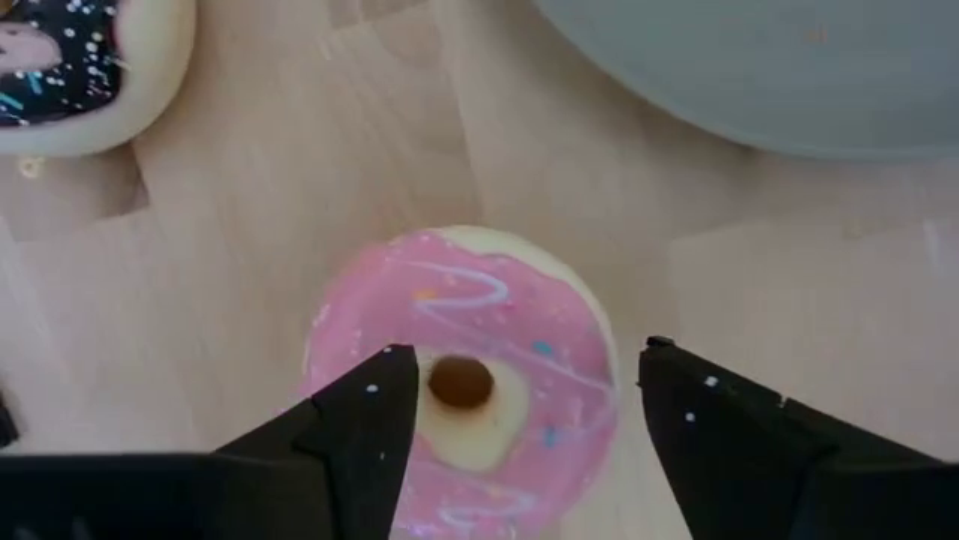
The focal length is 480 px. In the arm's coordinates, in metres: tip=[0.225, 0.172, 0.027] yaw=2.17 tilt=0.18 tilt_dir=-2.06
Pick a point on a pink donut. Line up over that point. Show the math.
Pink donut: pixel (457, 291)
Where the gripper would land: (529, 349)
Offset right in the image ~ -0.018 m
Offset up in the image ~ 0.013 m
Image right, in the arm's axes = (cos(yaw), sin(yaw)) = (cos(2.17), sin(2.17)) = (-0.564, 0.826)
Image up, in the arm's axes = (-sin(yaw), cos(yaw)) = (-0.826, -0.564)
Move = offset right * image right + offset up * image up = -0.018 * (-0.564, 0.826) + 0.013 * (-0.826, -0.564) = (-0.001, -0.022) m
New position = tip + move = (0.225, 0.172) + (-0.001, -0.022) = (0.224, 0.150) m
Length of the move = sqrt((-0.001)**2 + (-0.022)**2) = 0.022 m
Lined up to begin with (within 0.02 m)? 0.022 >= 0.02, so no
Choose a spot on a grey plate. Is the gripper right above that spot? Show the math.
Grey plate: pixel (811, 77)
Where the gripper would land: (529, 349)
Offset right in the image ~ 0.063 m
Offset up in the image ~ 0.062 m
Image right, in the arm's axes = (cos(yaw), sin(yaw)) = (cos(2.17), sin(2.17)) = (-0.564, 0.826)
Image up, in the arm's axes = (-sin(yaw), cos(yaw)) = (-0.826, -0.564)
Move = offset right * image right + offset up * image up = 0.063 * (-0.564, 0.826) + 0.062 * (-0.826, -0.564) = (-0.087, 0.017) m
New position = tip + move = (0.225, 0.172) + (-0.087, 0.017) = (0.138, 0.189) m
Length of the move = sqrt((-0.087)**2 + 0.017**2) = 0.089 m
Lined up (within 0.02 m)? 0.089 >= 0.02, so no
